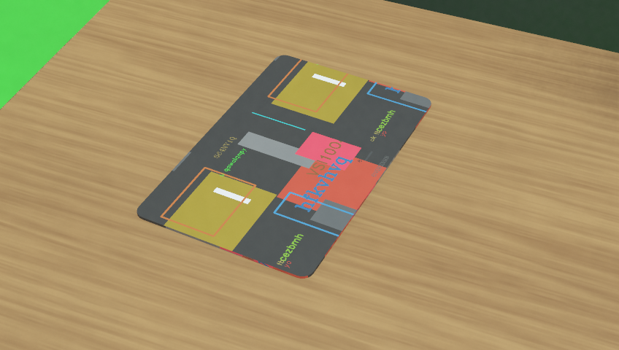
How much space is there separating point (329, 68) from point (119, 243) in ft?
0.321

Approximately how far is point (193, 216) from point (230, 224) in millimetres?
11

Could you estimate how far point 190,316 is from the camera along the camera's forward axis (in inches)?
11.26

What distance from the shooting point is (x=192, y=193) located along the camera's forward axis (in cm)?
31.9

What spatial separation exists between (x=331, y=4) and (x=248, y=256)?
0.126m

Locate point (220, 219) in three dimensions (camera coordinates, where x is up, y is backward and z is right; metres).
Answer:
(-0.012, -0.311, -0.024)

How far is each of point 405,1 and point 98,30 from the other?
21.4cm

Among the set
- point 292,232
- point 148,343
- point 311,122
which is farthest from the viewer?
point 311,122

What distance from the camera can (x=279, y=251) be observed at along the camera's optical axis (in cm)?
30.2

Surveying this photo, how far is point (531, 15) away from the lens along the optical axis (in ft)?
1.753

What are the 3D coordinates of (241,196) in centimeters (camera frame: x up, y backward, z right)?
(-0.6, -31.8, -1.9)

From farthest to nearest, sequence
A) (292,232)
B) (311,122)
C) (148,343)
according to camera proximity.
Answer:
1. (311,122)
2. (292,232)
3. (148,343)

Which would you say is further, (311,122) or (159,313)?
(311,122)

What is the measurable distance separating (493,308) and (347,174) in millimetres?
62

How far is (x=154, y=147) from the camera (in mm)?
335

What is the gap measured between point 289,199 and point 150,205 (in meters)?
0.039

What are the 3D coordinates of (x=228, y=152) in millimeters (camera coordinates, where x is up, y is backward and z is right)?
(6, -333, -24)

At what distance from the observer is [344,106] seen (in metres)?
0.350

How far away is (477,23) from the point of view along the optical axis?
0.386m

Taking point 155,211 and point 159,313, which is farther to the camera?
point 155,211

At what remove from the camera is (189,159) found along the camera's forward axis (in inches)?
13.00

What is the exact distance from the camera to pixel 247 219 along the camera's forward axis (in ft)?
1.022
